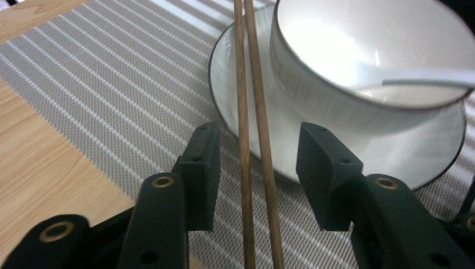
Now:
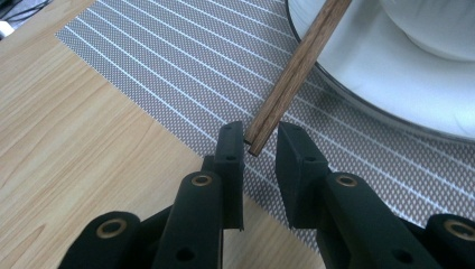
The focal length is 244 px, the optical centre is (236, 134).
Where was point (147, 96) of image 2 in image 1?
[78, 132]
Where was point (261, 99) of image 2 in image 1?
[184, 144]
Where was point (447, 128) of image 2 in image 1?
hidden
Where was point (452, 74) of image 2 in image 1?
hidden
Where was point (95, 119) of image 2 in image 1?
[17, 150]
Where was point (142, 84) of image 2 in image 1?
[74, 119]
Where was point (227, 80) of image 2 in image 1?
[157, 124]
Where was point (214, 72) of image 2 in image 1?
[146, 115]
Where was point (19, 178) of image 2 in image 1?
out of view
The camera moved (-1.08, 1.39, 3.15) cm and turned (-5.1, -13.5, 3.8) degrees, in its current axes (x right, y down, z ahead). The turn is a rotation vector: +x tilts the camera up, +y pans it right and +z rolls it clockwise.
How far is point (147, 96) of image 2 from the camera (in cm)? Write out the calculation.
In image 1: (78, 132)
Lens distortion: small
Corrected for the turn = (78, 132) rotated by (5.1, 13.5, -3.8) degrees = (149, 119)
Parallax in y = 119 - 96 = 23 px
Pixels from centre = 119 - 134 = -15 px
Depth = (focal length * move down - pixels from centre * move ahead) / parallax = (244 * 1.39 - (-15) * 3.15) / 23 = (339.16 - (-47.25)) / 23 = 386.41 / 23 = 16.8 cm
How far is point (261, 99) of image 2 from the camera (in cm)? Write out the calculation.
In image 1: (184, 144)
Lens distortion: small
Corrected for the turn = (184, 144) rotated by (5.1, 13.5, -3.8) degrees = (242, 124)
Parallax in y = 124 - 99 = 25 px
Pixels from centre = 124 - 134 = -10 px
Depth = (focal length * move down - pixels from centre * move ahead) / parallax = (244 * 1.39 - (-10) * 3.15) / 25 = (339.16 - (-31.5)) / 25 = 370.66 / 25 = 14.8 cm
